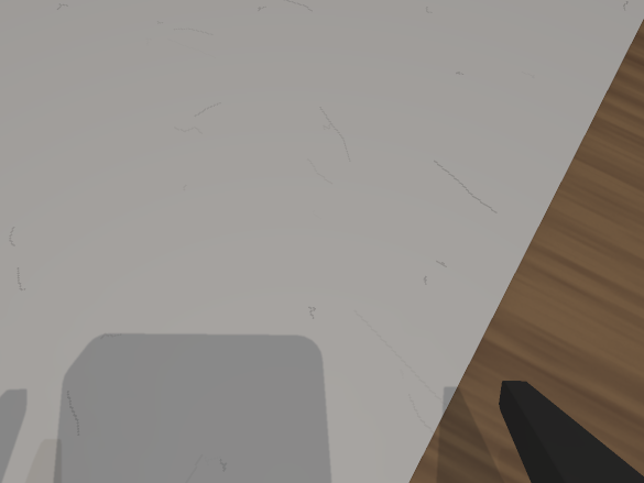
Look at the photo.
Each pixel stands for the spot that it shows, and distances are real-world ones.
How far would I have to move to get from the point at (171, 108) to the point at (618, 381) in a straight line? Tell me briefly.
Around 137 mm.
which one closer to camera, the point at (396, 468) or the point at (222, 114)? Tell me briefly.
The point at (396, 468) is closer.
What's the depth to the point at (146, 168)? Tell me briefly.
Estimated at 162 mm.
